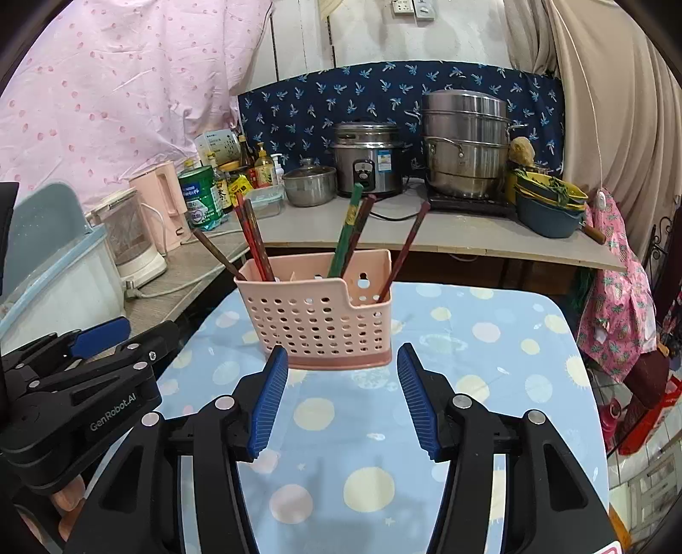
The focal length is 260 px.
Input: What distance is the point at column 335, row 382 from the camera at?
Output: 34 centimeters.
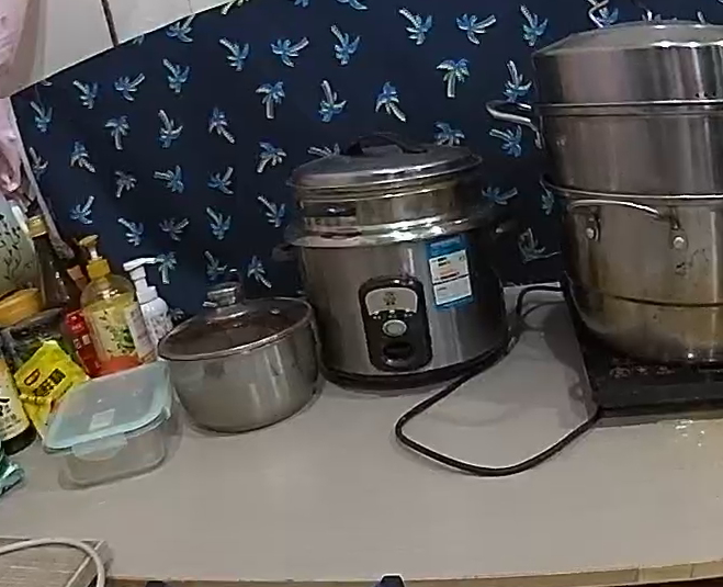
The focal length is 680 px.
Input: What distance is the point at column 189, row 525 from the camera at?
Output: 60 centimeters.
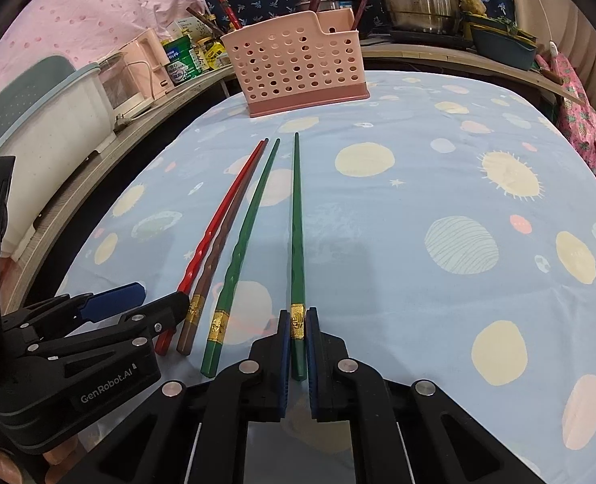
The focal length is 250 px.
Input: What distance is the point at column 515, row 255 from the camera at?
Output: 11 centimeters.
